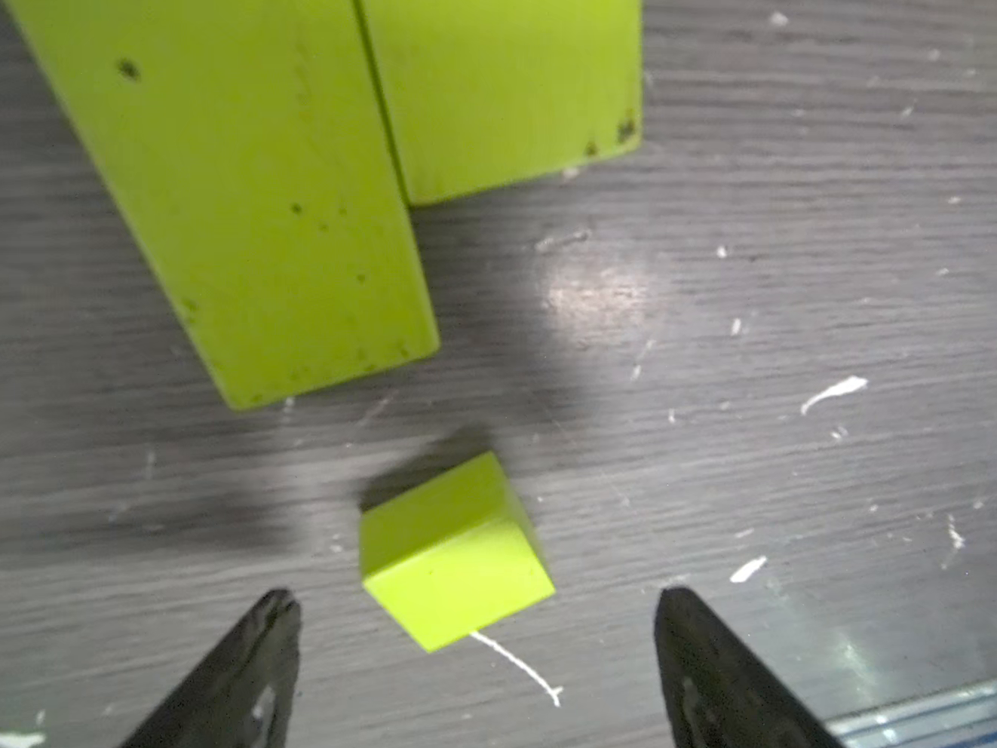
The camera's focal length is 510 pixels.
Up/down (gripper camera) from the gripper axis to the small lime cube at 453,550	Up.
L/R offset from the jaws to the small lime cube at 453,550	0.003 m left.
